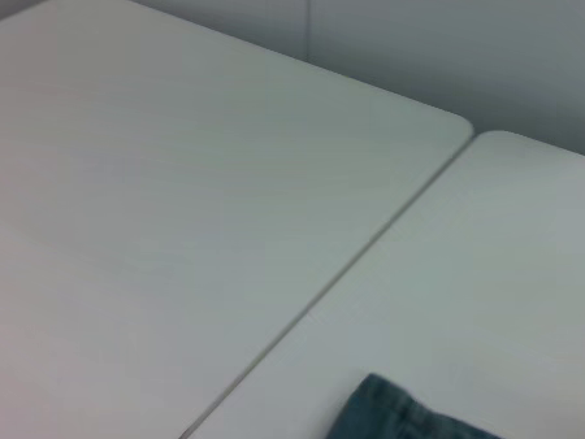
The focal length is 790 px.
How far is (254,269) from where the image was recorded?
0.668 m

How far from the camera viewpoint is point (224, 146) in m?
0.812

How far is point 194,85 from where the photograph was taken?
0.911 meters

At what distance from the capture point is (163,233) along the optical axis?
704 mm

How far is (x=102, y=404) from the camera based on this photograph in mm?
558

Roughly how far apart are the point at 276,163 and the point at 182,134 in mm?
112

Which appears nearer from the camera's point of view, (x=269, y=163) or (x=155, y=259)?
(x=155, y=259)

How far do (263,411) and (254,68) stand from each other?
1.642 ft

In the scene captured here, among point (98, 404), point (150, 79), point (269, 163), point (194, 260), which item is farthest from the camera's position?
point (150, 79)

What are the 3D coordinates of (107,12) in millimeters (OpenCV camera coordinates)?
(-246, -276, 1063)

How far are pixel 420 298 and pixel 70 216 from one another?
32.2 cm

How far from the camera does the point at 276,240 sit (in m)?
0.696

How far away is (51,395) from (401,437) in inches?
9.68

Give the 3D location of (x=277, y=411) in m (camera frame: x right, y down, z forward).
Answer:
(-0.010, 0.134, 0.553)

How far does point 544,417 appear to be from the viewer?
549mm

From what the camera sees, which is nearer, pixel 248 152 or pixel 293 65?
pixel 248 152

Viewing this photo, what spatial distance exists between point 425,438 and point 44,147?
494 millimetres

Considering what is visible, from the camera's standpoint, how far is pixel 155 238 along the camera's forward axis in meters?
0.699

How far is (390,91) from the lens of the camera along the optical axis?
3.177 feet

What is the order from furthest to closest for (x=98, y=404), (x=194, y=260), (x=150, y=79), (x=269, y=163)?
(x=150, y=79) → (x=269, y=163) → (x=194, y=260) → (x=98, y=404)

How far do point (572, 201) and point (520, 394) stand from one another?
24.4 centimetres

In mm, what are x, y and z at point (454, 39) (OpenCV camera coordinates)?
(182, -203, 894)
